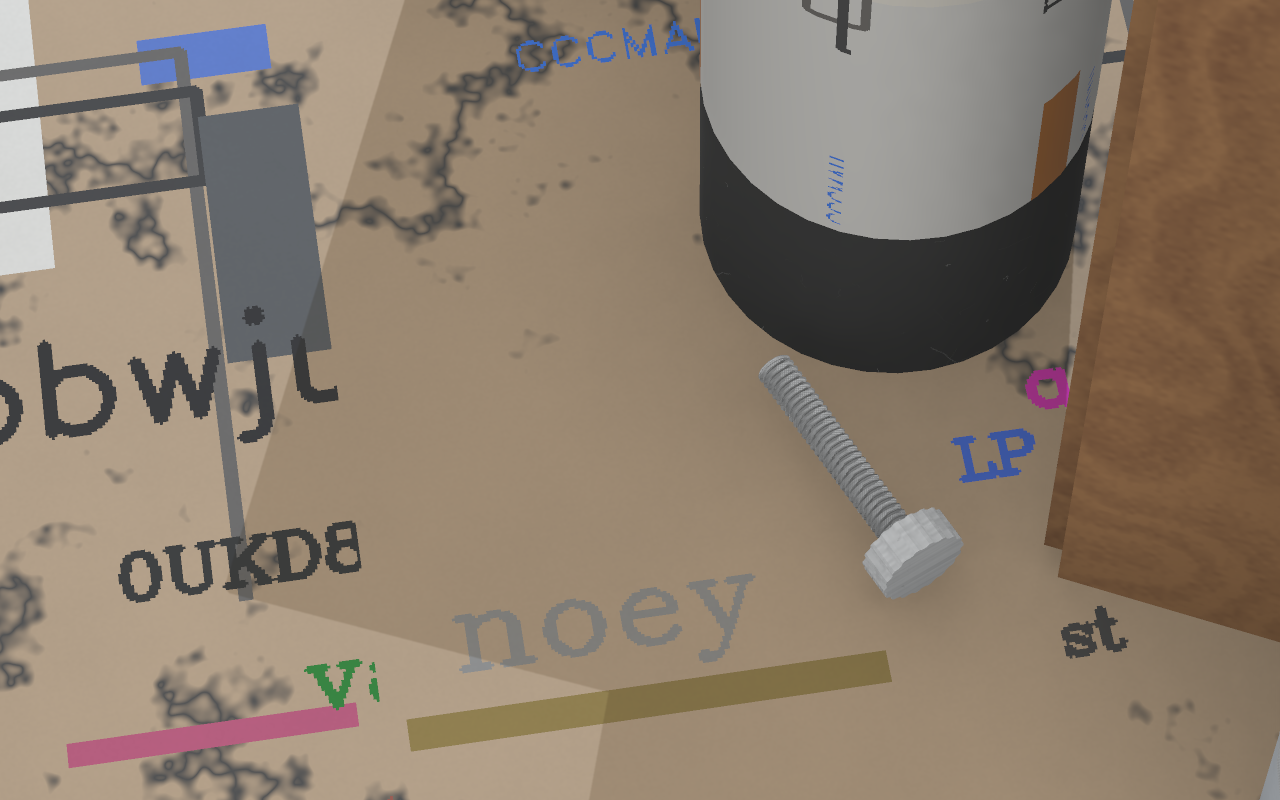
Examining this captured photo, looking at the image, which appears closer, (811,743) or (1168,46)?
(1168,46)

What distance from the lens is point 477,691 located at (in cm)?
61.9

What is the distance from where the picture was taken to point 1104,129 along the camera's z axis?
66.7 cm

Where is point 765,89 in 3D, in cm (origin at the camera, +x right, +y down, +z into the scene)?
(1.8, -4.4, 59.1)

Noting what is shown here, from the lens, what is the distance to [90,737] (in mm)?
616

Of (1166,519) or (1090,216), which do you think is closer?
(1166,519)

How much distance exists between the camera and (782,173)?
606 mm

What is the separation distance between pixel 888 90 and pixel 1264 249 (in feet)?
0.222

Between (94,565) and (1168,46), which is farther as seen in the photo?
(94,565)

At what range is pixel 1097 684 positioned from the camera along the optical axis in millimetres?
619

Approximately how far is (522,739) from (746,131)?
0.316 feet

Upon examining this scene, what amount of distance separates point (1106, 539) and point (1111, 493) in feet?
0.047

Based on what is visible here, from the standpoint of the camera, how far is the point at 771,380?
0.634 metres

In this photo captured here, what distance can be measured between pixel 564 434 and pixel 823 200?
62 mm

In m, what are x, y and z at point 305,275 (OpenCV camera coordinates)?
(-0.053, -0.020, 0.655)

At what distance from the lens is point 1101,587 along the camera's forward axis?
0.626m

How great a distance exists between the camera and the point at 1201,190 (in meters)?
0.525
